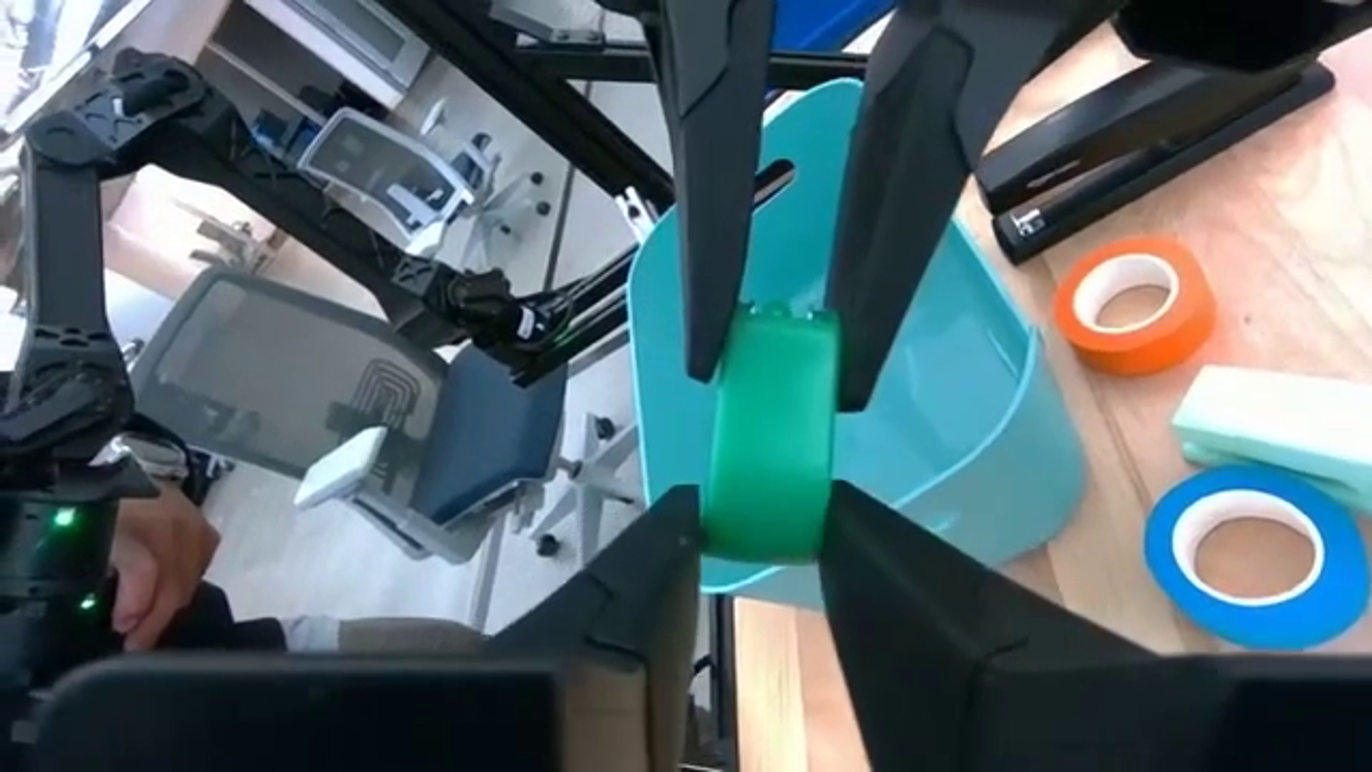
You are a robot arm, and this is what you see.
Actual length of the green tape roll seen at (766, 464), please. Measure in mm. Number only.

36

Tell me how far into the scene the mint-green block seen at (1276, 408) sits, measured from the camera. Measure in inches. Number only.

10

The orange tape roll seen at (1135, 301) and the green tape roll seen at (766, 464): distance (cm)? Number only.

32

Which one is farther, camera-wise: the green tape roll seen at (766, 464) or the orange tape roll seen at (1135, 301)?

orange tape roll

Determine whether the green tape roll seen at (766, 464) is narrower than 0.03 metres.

yes

